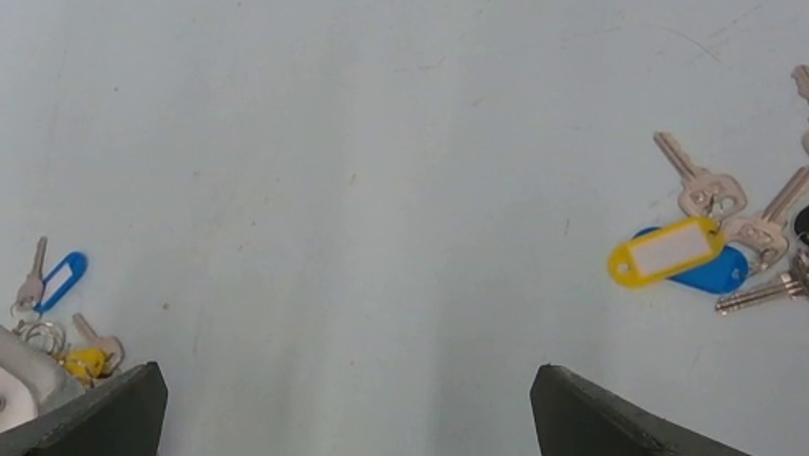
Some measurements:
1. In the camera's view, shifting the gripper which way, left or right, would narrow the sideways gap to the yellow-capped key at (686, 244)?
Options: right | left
right
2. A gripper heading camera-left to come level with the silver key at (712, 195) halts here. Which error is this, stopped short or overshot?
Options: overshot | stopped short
overshot
